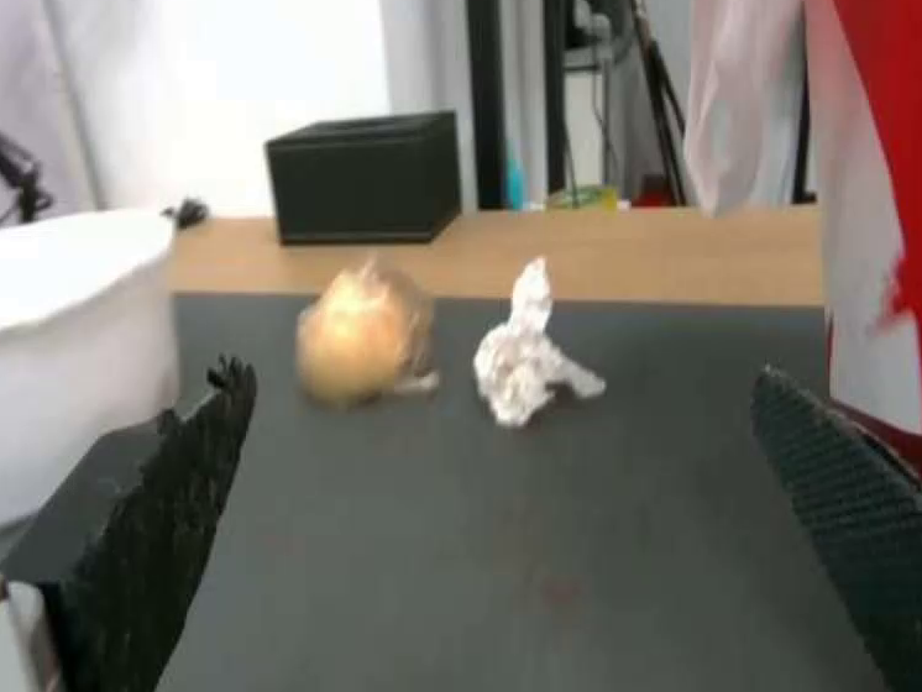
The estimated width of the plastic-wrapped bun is 89 mm.
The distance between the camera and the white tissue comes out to 373 mm.
